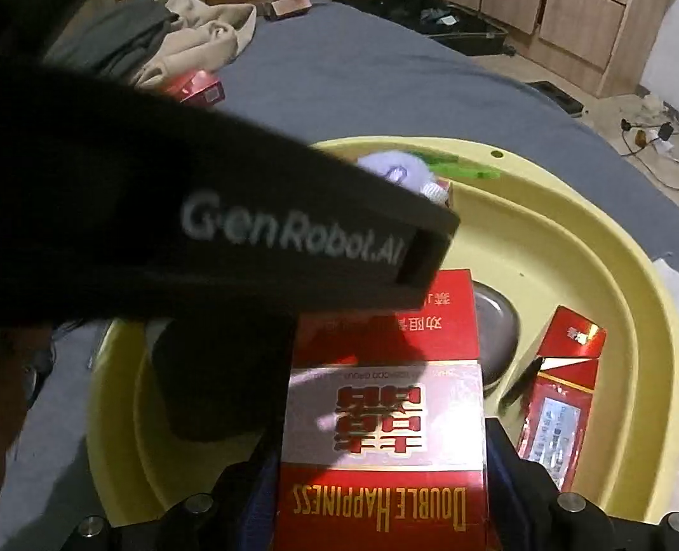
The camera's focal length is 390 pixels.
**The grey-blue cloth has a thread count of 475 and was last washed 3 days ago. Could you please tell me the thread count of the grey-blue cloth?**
475 thread count

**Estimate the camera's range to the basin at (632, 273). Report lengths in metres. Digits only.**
0.151

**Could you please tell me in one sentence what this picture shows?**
A red and white Double Happiness box is seen upside down at the gripper, above a yellow basin holding a few other items.

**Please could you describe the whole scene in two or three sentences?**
A yellow basin sits on a grey-blue cloth surface, with a red and white Double Happiness box in front, a smaller red box to its right and a purple item near the far rim. A dark piece of equipment labelled GenRobot.AI covers much of the left side. Behind the basin are some crumpled fabric, another red box, wooden furniture and cables on the floor.

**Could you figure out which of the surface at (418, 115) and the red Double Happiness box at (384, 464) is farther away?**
surface at (418, 115)

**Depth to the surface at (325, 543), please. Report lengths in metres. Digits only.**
0.081

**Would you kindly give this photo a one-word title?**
Basin

